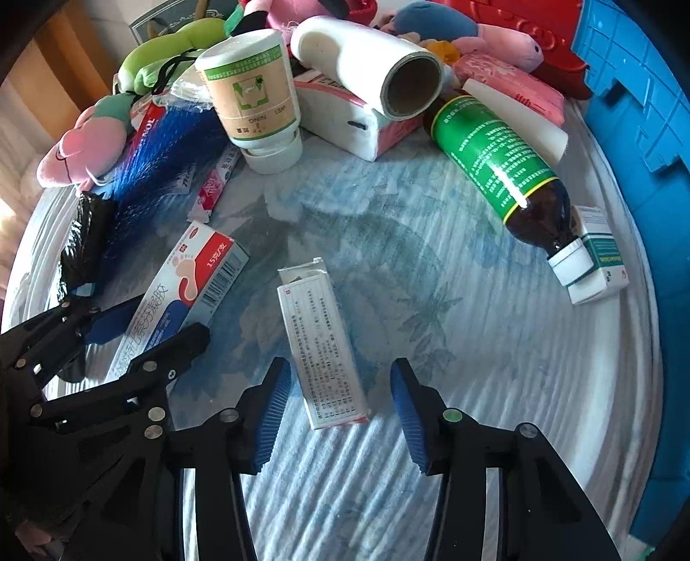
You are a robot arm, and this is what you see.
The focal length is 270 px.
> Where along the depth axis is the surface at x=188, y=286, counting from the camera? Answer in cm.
I'd say 12.4 cm.
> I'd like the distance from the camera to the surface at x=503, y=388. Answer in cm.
Depth: 11.7 cm.
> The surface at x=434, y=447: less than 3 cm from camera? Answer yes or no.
no
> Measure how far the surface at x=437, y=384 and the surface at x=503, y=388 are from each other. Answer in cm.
Straight line: 3.9 cm.
